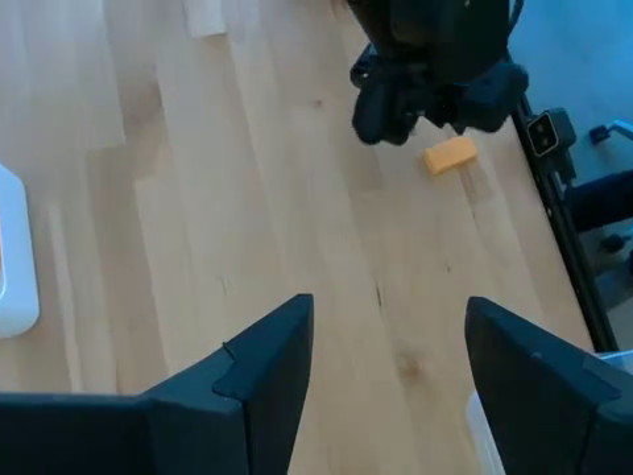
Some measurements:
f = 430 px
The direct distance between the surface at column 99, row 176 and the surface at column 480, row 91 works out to 42.2 centimetres.
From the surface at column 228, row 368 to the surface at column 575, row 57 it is 175.7 centimetres.
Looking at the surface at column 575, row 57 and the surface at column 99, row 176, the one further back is the surface at column 575, row 57.
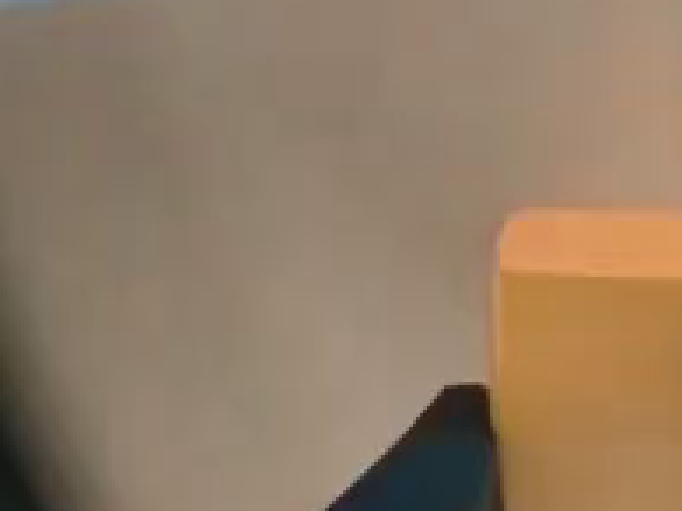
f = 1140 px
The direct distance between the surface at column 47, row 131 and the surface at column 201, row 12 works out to 2.4 centimetres.
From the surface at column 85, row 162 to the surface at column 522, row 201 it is 5.0 centimetres.
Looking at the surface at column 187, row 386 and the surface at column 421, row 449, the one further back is the surface at column 187, row 386.
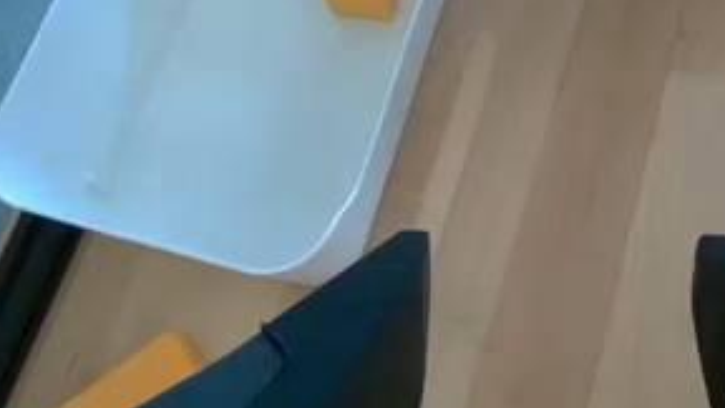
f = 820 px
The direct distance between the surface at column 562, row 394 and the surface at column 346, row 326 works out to 29.0 centimetres.
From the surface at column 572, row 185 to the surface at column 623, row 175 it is 2.4 centimetres.
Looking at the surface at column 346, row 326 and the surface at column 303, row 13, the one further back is the surface at column 303, row 13.
